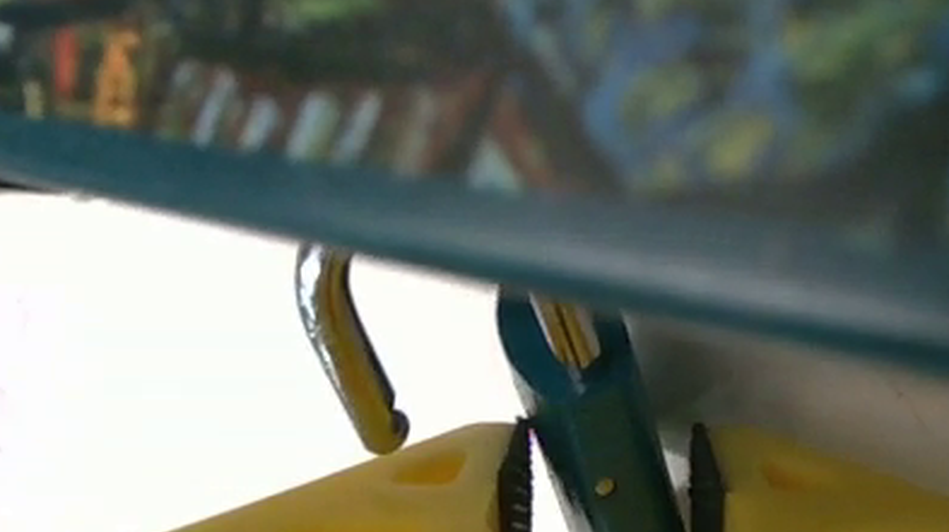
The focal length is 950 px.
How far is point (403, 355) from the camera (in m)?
0.128
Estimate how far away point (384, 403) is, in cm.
9.4
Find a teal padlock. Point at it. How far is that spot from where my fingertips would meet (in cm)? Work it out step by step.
Where the fingertips would meet: at (613, 468), depth ≈ 9.4 cm
Teal padlock: at (569, 357), depth ≈ 8.4 cm
Ahead = object depth - fingertip depth = 8.4 - 9.4 = -1.0 cm
Right of the fingertips ≈ -0.4 cm
Down from the fingertips ≈ -1.4 cm
Straight-line distance = √(ahead² + right² + down²) = √((-1.0)² + (-0.4)² + (-1.4)²) = 1.8 cm
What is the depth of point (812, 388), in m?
0.097
